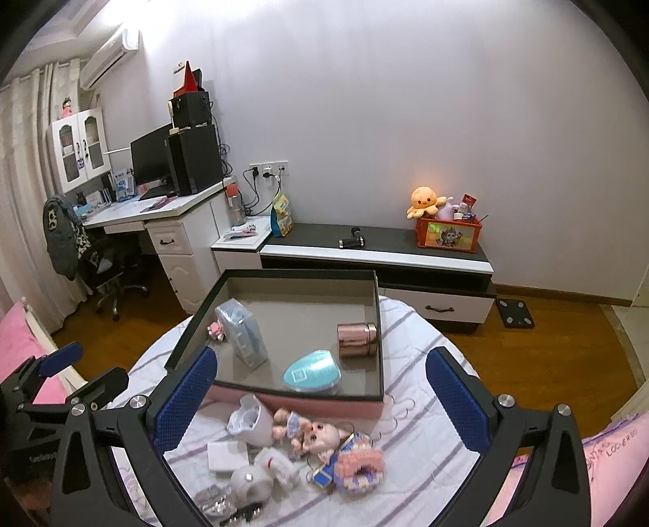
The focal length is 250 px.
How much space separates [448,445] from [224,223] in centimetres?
148.6

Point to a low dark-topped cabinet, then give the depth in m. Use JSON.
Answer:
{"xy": [377, 243], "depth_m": 1.239}

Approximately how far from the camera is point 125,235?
1.575m

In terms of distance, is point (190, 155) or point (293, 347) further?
point (190, 155)

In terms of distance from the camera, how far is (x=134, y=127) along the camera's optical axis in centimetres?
132.6

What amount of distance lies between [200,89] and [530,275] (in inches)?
94.66

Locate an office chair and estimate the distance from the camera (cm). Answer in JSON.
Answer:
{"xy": [110, 280], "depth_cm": 138.1}

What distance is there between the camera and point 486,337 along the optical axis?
1.149 metres

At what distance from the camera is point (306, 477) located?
0.211 metres

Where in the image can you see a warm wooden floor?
(548, 345)

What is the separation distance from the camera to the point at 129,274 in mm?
1585

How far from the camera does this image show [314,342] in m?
0.372

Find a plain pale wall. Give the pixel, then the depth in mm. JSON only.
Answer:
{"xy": [406, 101], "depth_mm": 978}

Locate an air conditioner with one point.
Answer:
[112,57]

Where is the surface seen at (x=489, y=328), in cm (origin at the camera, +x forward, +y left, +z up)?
(118.9, -98.8, -29.4)

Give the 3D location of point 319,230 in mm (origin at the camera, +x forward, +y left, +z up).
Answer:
(1407, -1, 267)

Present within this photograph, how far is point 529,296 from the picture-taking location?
1335 millimetres

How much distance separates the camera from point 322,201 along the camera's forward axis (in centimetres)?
141.8

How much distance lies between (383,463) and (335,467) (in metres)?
0.050

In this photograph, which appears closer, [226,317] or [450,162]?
[226,317]

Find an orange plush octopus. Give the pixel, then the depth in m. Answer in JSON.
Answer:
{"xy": [424, 201], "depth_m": 1.095}

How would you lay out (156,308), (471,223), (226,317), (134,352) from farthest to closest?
(156,308) > (134,352) > (471,223) > (226,317)

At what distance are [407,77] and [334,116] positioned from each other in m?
0.454
